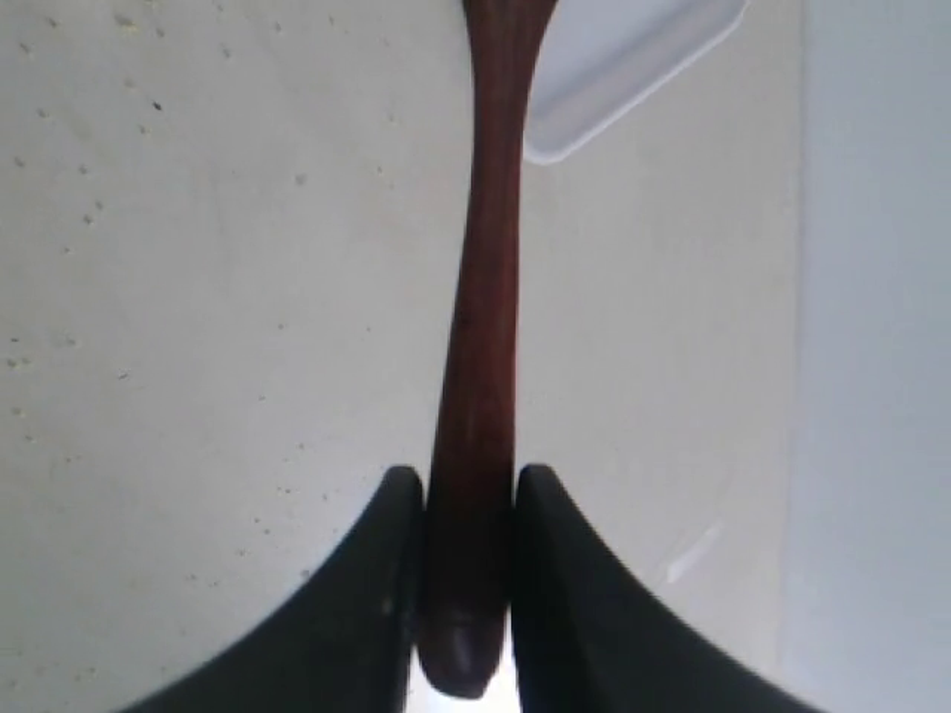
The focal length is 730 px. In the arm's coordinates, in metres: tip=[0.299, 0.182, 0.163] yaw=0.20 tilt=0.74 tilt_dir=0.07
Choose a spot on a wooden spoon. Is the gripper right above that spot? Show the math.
Wooden spoon: pixel (479, 296)
Where the gripper would land: (100, 243)
Offset right in the picture ≈ 0.006 m
Offset up in the picture ≈ 0.036 m, after correcting for the viewing angle (in raw pixels, the point is below the landing spot)
Picture right, in the arm's axes = (cos(yaw), sin(yaw)) = (cos(0.20), sin(0.20)) = (0.980, 0.199)
Picture up, in the arm's axes = (-sin(yaw), cos(yaw)) = (-0.199, 0.980)
Move = offset right · picture right + offset up · picture up = 0.006 · (0.980, 0.199) + 0.036 · (-0.199, 0.980) = (-0.001, 0.036) m
Target = tip + move = (0.299, 0.182) + (-0.001, 0.036) = (0.298, 0.218) m
Length of the move = √((-0.001)² + 0.036²) = 0.036 m
Lined up (within 0.02 m)? 0.036 ≥ 0.02, so no
